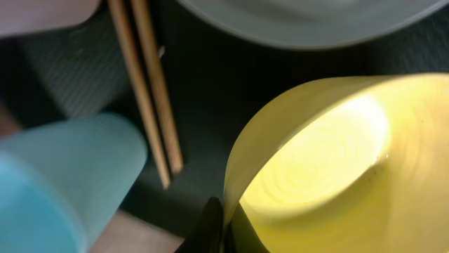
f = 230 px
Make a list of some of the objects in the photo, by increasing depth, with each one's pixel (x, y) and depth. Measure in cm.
- light blue cup: [62, 184], 10.1 cm
- gray plate: [262, 22], 12.4 cm
- wooden chopstick: [149, 30], 14.3 cm
- wooden chopstick: [122, 24], 14.3 cm

